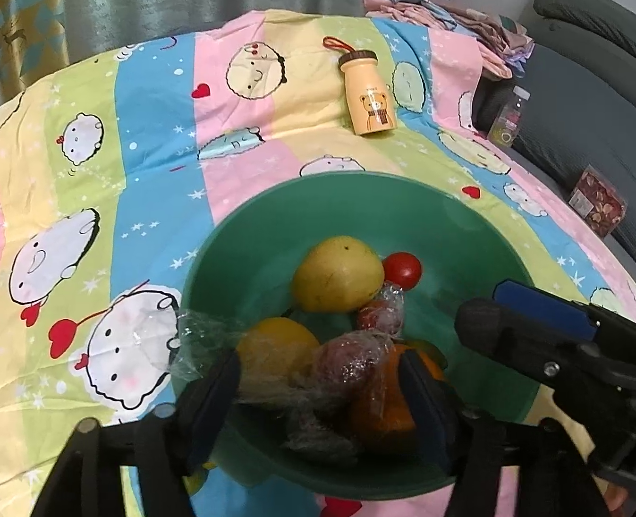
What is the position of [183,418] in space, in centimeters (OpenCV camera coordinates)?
(-3.9, 4.4, 6.6)

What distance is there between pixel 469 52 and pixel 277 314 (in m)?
0.64

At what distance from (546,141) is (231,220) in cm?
68.7

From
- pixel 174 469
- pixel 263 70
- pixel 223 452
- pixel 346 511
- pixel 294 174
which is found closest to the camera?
pixel 174 469

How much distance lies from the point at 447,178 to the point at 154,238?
37.0cm

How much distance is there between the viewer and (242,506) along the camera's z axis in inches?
4.78

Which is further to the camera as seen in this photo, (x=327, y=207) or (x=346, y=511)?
(x=327, y=207)

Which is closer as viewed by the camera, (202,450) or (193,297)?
(202,450)

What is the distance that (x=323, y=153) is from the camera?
1.232 ft

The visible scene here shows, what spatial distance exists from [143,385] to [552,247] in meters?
0.48

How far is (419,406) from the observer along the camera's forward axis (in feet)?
0.27

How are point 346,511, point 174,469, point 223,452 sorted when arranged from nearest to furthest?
point 174,469 → point 223,452 → point 346,511

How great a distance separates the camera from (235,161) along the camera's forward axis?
36.0 centimetres

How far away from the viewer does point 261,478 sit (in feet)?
0.28

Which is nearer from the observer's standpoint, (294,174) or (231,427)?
(231,427)

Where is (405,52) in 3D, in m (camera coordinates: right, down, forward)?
(0.168, -0.412, 0.447)

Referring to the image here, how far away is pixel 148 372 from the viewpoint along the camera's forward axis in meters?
0.17

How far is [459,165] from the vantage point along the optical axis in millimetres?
401

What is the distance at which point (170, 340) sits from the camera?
194 millimetres

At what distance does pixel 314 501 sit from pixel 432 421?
11.6cm

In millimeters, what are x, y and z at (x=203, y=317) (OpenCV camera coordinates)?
(-59, 29, 138)

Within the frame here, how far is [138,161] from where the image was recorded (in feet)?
1.16

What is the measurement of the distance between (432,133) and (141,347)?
55.0 cm
